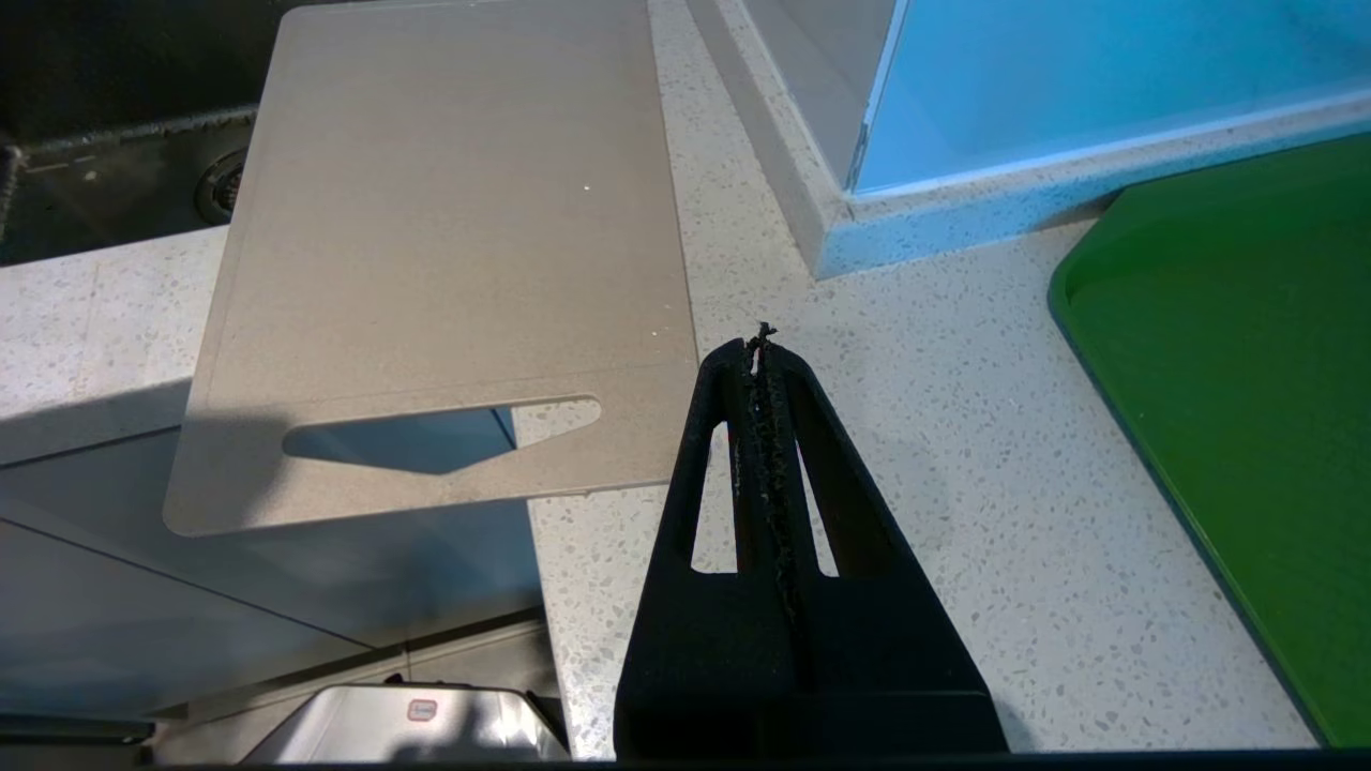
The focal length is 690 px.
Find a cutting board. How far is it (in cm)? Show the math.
Position in the image: (451, 237)
Edge pixels: (218, 276), (679, 224)
Size in pixels = sqrt((679 - 218)^2 + (276 - 224)^2) = 464 px
Actual size: about 25.8 cm
Depth = focal length * actual size / size in pixels = 690 * 25.8 / 464 = 38.4 cm
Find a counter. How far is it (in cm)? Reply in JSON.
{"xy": [942, 451], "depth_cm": 33.4}
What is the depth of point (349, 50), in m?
0.46
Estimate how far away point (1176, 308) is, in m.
0.38
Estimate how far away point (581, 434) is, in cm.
33.5
